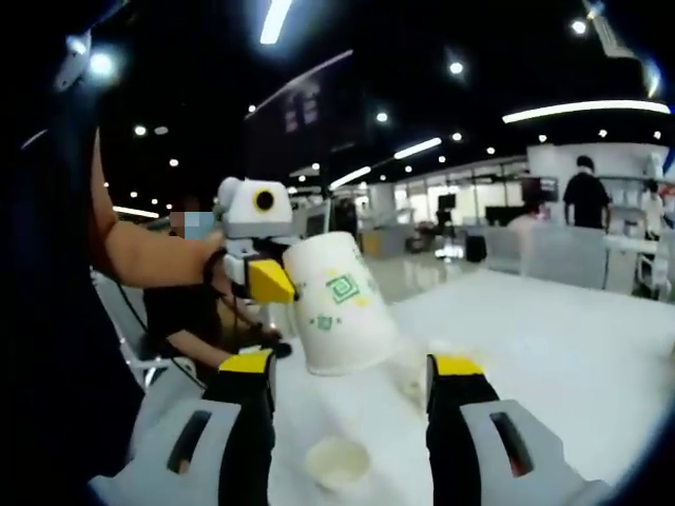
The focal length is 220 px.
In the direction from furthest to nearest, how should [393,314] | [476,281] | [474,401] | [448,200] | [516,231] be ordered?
1. [448,200]
2. [516,231]
3. [476,281]
4. [393,314]
5. [474,401]

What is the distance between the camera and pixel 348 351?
115mm

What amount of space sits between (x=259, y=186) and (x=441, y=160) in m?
5.79

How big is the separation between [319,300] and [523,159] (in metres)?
5.73

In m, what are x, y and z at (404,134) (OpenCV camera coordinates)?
(1.114, -2.416, 3.869)

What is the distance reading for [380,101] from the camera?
274.1 centimetres

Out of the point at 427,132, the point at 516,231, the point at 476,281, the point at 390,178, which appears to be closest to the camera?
the point at 476,281

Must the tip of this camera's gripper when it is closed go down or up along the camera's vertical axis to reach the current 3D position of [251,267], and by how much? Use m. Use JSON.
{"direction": "up", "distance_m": 0.047}

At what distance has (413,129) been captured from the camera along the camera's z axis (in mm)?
3619

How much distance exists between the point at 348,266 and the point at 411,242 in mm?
5428

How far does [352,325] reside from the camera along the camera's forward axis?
119mm

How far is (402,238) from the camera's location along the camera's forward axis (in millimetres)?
5242

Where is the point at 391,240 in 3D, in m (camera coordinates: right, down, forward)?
(1.038, -0.364, 5.256)

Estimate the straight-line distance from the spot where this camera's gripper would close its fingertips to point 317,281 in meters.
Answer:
0.05

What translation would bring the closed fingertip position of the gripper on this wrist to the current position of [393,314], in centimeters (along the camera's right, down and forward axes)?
(14.5, 14.5, 60.9)

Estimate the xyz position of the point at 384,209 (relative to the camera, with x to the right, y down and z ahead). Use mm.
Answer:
(913, -1184, 5514)

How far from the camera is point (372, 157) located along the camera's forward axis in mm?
5050

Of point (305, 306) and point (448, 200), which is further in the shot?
point (448, 200)

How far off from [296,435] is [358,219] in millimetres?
5555

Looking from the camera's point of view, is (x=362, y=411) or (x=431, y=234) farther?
(x=431, y=234)

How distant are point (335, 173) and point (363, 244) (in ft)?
6.69

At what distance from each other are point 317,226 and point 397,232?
4709 millimetres

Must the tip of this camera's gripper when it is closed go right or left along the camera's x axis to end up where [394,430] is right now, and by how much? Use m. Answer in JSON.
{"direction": "right", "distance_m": 0.064}

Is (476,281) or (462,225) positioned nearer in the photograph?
(476,281)

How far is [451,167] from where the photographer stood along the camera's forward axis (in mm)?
4842

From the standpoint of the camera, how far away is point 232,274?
173 mm

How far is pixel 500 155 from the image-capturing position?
155.24 inches
